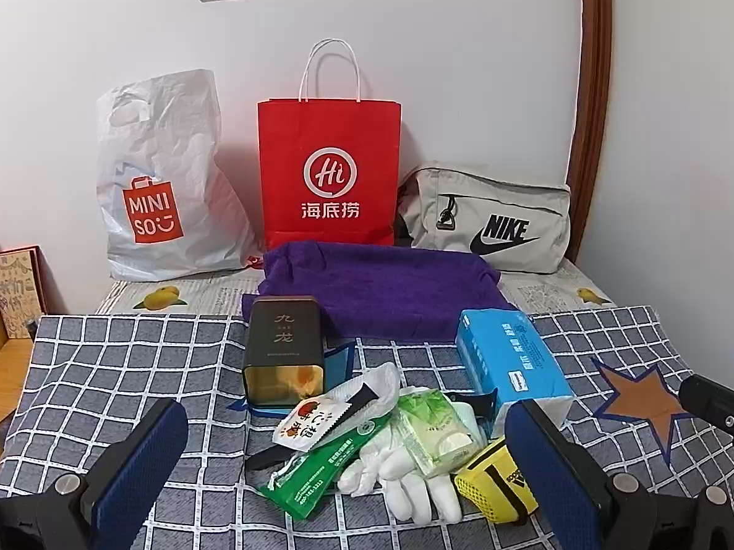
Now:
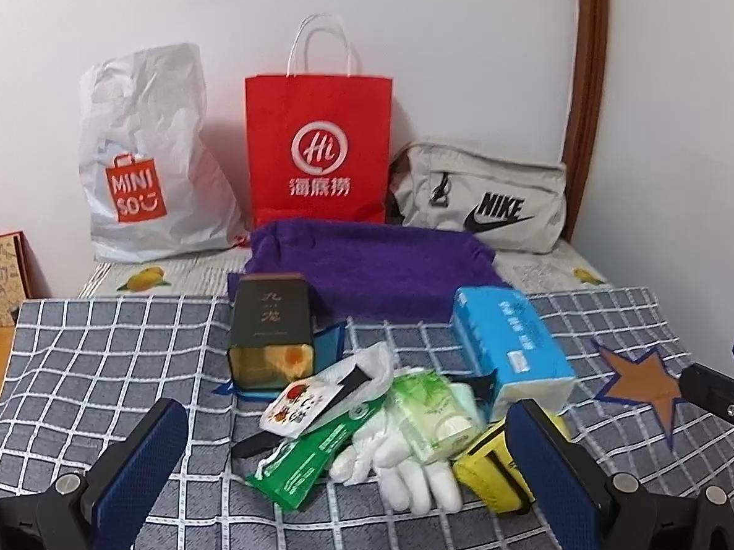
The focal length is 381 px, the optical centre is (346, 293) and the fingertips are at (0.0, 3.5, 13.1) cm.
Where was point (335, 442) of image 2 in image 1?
[343, 456]
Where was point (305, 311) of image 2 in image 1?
[316, 332]
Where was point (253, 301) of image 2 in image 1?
[267, 323]
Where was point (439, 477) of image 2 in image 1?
[441, 490]
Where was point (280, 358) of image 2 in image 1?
[292, 377]
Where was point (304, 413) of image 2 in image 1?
[315, 428]
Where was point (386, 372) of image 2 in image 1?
[392, 391]
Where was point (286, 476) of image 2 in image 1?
[297, 488]
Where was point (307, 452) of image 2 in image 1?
[317, 465]
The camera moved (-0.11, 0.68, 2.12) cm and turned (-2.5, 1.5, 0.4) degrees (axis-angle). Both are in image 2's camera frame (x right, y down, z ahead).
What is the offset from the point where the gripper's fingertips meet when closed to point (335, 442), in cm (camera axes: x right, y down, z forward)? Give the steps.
Same point in image 1: (343, 456)
Lens distortion: small
Without the rotation = (343, 456) rotated by (2.5, -1.5, -0.4) degrees = (334, 437)
Disparity in y = 437 − 442 = -5 px, too small to triangulate
Estimated depth ≈ 28.3 cm
Right of the camera ≈ -0.9 cm
Down from the camera ≈ 11.7 cm
Offset = (right, down, depth) − fingertips = (-0.9, 11.7, 28.3) − (0.0, 3.5, 13.1) = (-0.9, 8.2, 15.2) cm
Would closing now pinch that exact spot? no
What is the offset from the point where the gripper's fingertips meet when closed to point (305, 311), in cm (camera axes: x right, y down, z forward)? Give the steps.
Same point in image 1: (316, 332)
Lens distortion: small
Without the rotation = (316, 332) rotated by (2.5, -1.5, -0.4) degrees = (306, 316)
Disparity in y = 316 − 311 = 5 px, too small to triangulate
Estimated depth ≈ 37.6 cm
Right of the camera = (x − centre x) × depth / focal length = (305 − 346) × 37.6 / 381 = -4.0 cm
Down from the camera = (y − centre y) × depth / focal length = (311 − 293) × 37.6 / 381 = 1.8 cm
Offset = (right, down, depth) − fingertips = (-4.0, 1.8, 37.6) − (0.0, 3.5, 13.1) = (-4.0, -1.7, 24.5) cm
Would closing now pinch that exact spot? no
